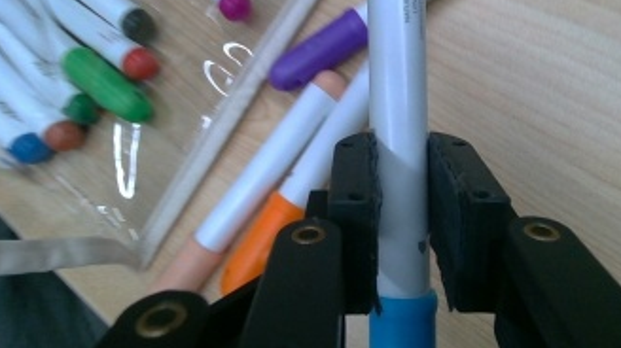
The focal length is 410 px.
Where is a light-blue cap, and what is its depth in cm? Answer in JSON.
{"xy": [27, 150], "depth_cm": 19.1}
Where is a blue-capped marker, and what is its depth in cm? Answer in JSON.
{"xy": [402, 326], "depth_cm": 9.5}
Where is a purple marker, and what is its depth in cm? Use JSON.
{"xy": [339, 40], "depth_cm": 17.4}
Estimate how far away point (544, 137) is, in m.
0.165
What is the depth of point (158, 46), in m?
0.203
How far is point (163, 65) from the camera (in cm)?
20.0
